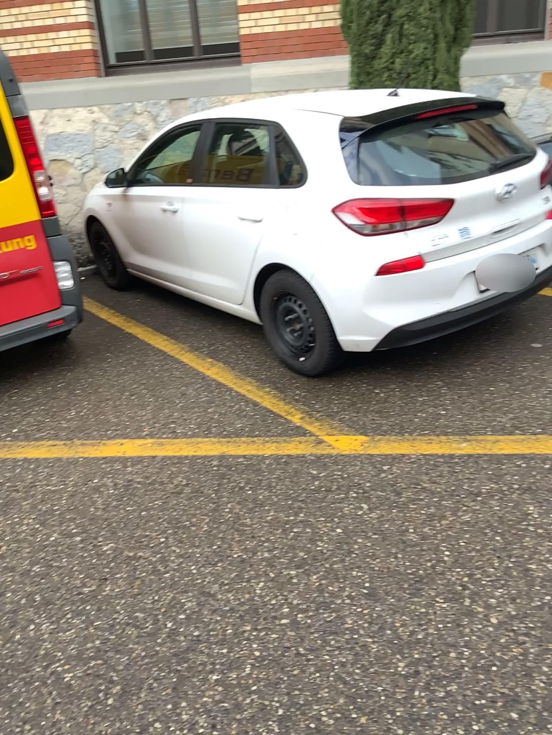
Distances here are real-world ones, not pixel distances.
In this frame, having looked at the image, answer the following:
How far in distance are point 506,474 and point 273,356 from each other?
1644 millimetres

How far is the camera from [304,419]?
305 centimetres

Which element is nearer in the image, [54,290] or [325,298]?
[325,298]

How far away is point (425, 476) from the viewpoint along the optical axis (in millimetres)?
2537

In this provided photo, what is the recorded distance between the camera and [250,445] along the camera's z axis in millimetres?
2873

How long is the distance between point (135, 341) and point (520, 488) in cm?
276

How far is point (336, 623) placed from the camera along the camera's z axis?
1.89 meters

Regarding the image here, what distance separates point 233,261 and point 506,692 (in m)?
2.67

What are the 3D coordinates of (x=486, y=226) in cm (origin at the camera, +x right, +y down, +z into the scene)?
(107, -68, 311)

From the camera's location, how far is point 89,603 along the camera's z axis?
6.76 feet

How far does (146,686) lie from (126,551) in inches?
23.5

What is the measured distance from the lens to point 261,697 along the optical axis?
169 cm

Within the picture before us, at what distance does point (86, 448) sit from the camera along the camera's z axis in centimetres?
298

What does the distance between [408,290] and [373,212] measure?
41 centimetres

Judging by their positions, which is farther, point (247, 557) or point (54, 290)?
point (54, 290)

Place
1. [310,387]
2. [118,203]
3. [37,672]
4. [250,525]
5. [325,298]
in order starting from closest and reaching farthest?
[37,672]
[250,525]
[325,298]
[310,387]
[118,203]

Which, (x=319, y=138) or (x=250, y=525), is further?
(x=319, y=138)

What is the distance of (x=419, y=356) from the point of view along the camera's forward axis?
3.56 metres

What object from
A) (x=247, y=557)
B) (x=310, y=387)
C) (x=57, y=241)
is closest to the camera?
(x=247, y=557)

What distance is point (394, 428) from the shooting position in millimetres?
2900

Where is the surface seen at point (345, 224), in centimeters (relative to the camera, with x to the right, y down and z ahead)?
(34, -66, 295)

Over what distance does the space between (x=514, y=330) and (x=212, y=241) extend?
1.94 meters

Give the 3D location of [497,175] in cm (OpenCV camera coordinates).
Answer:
(114, -94, 313)
